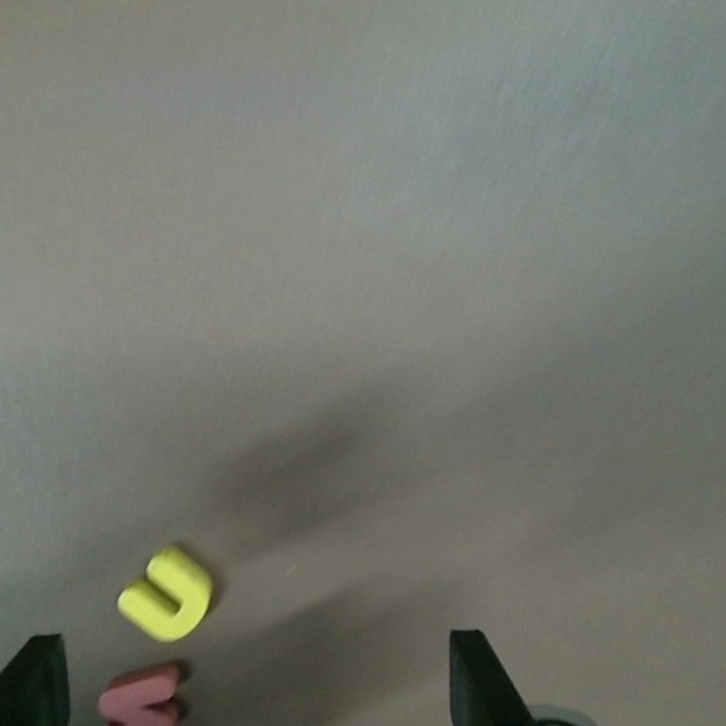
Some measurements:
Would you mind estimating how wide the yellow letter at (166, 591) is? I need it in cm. 2.7
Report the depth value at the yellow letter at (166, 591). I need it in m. 0.206
